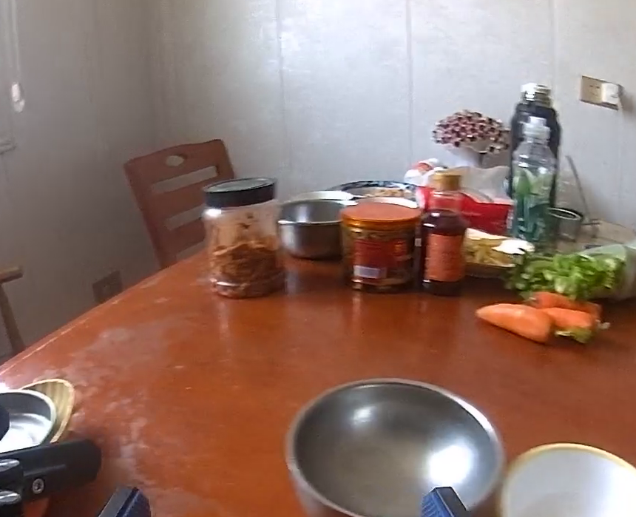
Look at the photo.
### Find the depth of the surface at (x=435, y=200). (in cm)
55.0 centimetres, roughly.

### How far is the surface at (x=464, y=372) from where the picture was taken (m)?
It's 0.401 metres away.

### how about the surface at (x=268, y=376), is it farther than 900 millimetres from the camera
No.

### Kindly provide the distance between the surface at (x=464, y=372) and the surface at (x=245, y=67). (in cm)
About 129.0 centimetres, straight-line.

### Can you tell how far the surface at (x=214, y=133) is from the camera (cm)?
Approximately 152.0 centimetres.

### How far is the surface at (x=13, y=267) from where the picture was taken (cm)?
Around 94.2 centimetres.

